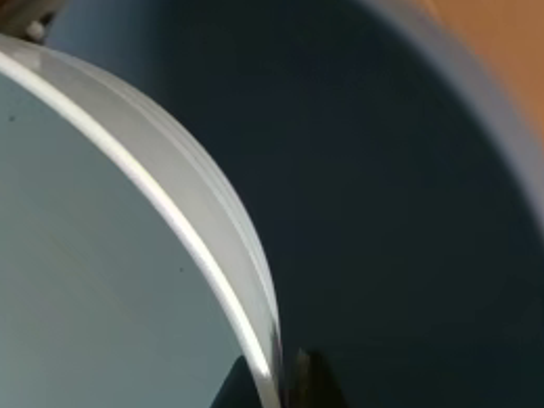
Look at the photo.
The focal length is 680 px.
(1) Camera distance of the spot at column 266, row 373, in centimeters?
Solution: 8.5
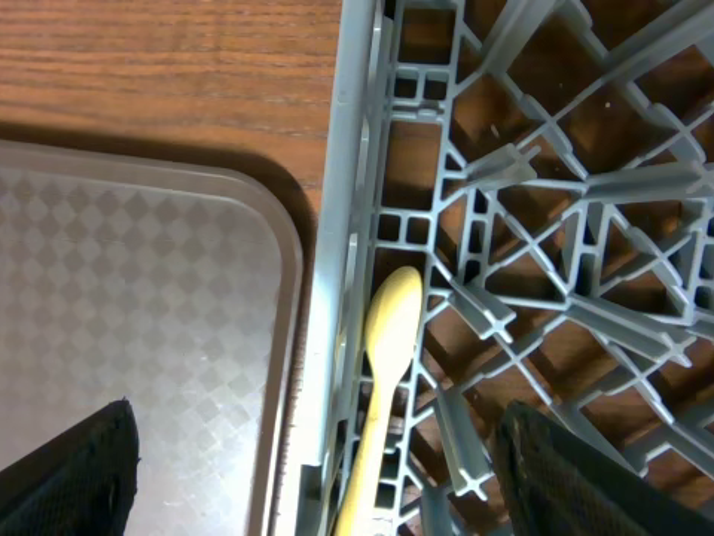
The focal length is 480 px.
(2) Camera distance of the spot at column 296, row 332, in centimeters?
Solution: 25.3
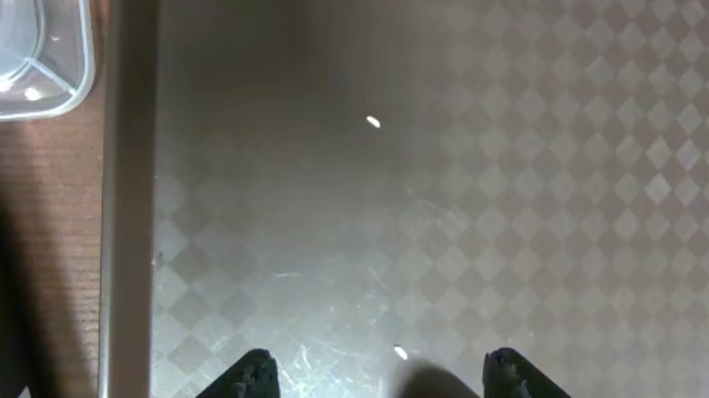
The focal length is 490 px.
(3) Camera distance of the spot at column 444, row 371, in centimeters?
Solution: 21.4
